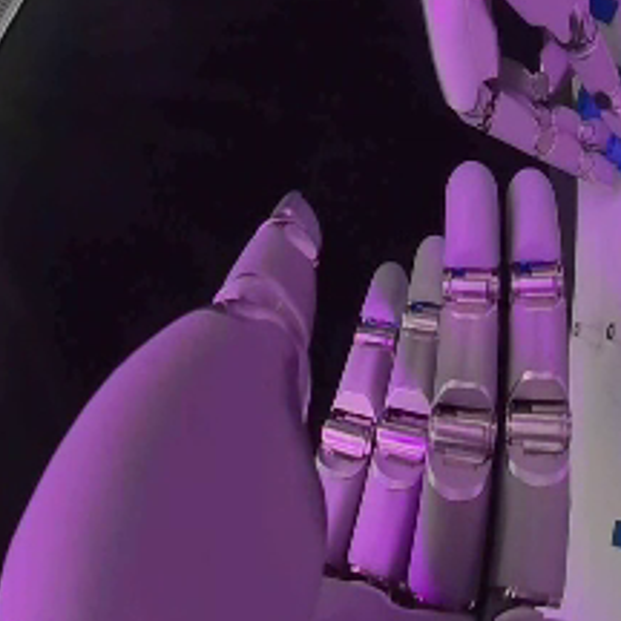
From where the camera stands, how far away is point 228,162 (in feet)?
2.30

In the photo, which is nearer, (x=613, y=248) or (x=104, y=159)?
(x=613, y=248)

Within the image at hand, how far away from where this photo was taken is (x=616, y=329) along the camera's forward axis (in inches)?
8.08

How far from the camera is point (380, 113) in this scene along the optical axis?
0.69 metres

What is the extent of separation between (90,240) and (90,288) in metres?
0.09

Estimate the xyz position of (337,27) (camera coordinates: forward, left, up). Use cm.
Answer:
(74.4, -6.5, 47.0)

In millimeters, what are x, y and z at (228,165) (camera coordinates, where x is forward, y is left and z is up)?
(700, 148, 217)

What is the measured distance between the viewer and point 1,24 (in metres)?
0.97

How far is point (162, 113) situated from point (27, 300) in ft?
1.42

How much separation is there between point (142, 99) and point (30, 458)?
65.3cm

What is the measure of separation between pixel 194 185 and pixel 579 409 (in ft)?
2.17

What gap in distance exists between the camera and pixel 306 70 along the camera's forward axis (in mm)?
727

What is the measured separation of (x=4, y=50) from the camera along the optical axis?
0.94 meters

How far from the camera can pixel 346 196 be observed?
656 mm

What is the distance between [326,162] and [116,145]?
45.2cm

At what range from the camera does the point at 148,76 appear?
2.573 feet

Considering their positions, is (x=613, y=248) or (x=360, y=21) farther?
(x=360, y=21)

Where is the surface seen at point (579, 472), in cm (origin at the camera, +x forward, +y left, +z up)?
(21.5, -17.7, -8.0)

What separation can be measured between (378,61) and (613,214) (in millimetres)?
591

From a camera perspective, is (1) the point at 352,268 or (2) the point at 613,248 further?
(1) the point at 352,268

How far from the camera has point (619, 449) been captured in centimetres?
17.8
